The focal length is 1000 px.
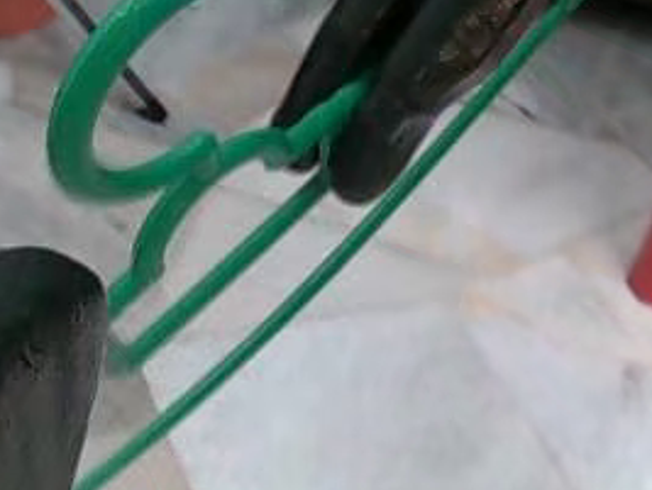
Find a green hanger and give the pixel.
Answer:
(201, 149)

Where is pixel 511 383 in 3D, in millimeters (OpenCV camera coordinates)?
(185, 139, 991)

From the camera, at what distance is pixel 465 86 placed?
0.694ft

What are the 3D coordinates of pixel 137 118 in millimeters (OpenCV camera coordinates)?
(-243, -164, 1281)

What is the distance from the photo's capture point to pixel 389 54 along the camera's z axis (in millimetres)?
210

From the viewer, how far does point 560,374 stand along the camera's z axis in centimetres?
99.3

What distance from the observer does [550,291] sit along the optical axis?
3.475ft

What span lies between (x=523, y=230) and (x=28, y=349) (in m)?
1.064

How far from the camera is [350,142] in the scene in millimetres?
218

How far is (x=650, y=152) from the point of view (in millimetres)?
1179

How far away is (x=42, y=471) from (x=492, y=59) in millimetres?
151

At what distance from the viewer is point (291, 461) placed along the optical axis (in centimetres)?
95.4

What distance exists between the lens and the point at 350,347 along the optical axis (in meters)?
1.031
